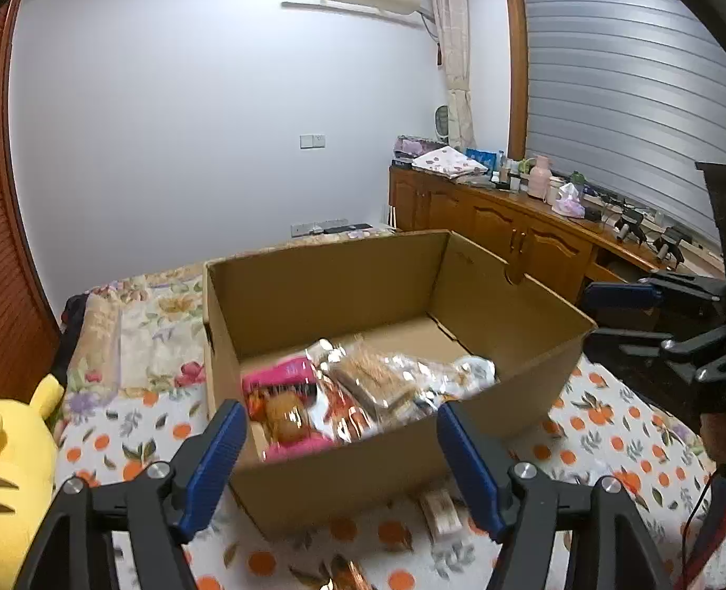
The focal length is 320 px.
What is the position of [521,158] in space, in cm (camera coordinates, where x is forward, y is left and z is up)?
(171.5, -98.8, 86.0)

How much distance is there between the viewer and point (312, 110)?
70.36 inches

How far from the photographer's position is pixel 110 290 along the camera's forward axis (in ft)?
2.982

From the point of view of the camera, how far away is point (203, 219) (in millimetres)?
1779

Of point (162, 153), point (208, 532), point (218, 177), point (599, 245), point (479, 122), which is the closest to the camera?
point (208, 532)

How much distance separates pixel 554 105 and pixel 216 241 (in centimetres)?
224.4

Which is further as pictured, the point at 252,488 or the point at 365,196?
the point at 365,196

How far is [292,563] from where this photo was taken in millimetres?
167

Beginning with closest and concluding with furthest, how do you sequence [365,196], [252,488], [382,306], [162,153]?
1. [252,488]
2. [382,306]
3. [162,153]
4. [365,196]

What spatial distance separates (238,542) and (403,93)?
8.147ft

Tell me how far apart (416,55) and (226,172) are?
1.598 meters

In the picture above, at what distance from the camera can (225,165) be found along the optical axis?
1.701 m

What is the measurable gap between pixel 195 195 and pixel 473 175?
1638 mm

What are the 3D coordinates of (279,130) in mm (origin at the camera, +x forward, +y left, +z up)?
(1758, 494, 1022)

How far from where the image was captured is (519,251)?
1.434 meters

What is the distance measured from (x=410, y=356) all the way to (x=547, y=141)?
1858 millimetres

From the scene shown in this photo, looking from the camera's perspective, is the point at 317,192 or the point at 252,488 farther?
the point at 317,192

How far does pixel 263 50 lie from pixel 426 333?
1948mm

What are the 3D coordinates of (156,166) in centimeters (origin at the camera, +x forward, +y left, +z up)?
(147.9, 116.6, 76.6)

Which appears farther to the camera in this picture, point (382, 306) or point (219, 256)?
point (219, 256)

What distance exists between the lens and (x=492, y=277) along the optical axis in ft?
1.146

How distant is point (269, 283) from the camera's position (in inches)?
13.27

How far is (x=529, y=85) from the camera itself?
1490 millimetres
